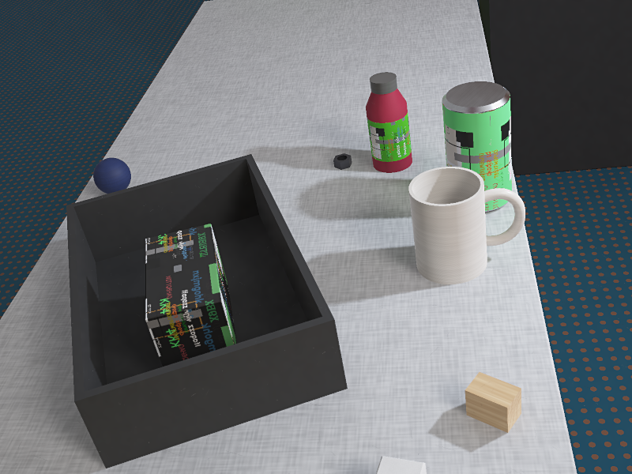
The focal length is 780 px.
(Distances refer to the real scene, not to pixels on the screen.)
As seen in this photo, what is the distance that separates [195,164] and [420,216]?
15.73 inches

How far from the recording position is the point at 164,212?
33.08 inches

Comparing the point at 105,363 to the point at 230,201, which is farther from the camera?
the point at 230,201

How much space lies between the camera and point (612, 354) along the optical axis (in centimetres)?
159.4

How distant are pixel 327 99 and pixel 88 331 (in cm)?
55.5

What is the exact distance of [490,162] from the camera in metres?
0.78

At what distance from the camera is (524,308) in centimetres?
68.5

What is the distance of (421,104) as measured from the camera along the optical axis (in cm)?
104.4

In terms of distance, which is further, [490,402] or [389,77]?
[389,77]

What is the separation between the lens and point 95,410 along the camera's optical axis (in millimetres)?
577

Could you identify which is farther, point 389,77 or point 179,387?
point 389,77

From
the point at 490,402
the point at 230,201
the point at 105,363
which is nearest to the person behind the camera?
the point at 490,402

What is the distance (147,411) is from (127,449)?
4.0 cm

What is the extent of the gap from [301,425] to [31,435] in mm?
229

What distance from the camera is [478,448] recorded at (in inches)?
22.45

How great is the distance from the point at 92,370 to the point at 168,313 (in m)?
0.08

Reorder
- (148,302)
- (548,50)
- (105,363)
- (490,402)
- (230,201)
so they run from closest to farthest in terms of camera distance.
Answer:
1. (490,402)
2. (148,302)
3. (105,363)
4. (230,201)
5. (548,50)

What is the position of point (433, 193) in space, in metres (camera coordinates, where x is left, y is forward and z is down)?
(-0.112, 0.744, -0.041)

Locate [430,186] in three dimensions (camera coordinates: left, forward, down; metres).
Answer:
(-0.109, 0.739, -0.048)

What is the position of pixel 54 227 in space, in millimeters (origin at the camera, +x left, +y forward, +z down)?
(792, 2366, -27)

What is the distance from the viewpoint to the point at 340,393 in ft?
2.09

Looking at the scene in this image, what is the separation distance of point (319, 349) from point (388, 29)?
2.672ft

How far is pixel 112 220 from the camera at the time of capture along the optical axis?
0.83 meters
